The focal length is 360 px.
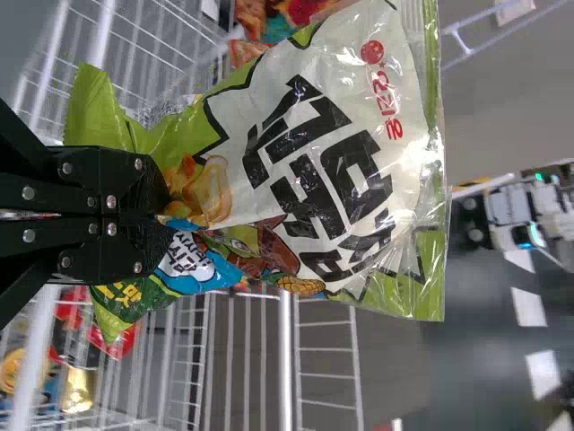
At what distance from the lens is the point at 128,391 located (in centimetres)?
56.7

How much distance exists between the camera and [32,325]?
250 mm

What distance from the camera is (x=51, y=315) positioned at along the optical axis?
26.2 cm

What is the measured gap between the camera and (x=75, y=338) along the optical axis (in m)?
0.545

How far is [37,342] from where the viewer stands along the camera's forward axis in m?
0.247

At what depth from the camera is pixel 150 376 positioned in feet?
1.884

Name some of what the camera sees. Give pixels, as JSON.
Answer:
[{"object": "green bag", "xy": [313, 171]}]

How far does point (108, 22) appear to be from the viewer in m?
0.314

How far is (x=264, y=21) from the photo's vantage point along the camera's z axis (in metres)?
0.474
